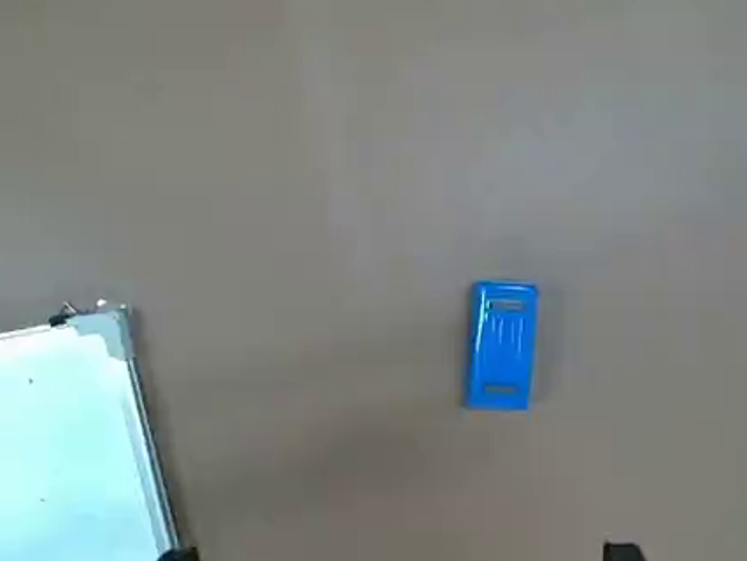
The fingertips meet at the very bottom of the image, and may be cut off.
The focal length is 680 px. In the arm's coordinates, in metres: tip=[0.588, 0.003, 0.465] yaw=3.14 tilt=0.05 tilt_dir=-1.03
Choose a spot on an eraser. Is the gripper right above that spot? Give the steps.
Eraser: pixel (500, 344)
Going straight down, the gripper lands at: (450, 334)
Error right in the image ≈ 0.042 m
Error up in the image ≈ -0.005 m
Image right, in the arm's axes = (cos(yaw), sin(yaw)) = (cos(3.14), sin(3.14)) = (-1.000, 0.002)
Image up, in the arm's axes = (-sin(yaw), cos(yaw)) = (-0.002, -1.000)
Move = error right * image right + error up * image up = 0.042 * (-1.000, 0.002) + (-0.005) * (-0.002, -1.000) = (-0.042, 0.005) m
New position = tip + move = (0.588, 0.003) + (-0.042, 0.005) = (0.546, 0.008) m
Length of the move = sqrt((-0.042)^2 + 0.005^2) = 0.042 m
Lined up (within 0.02 m)? 0.042 >= 0.02, so no
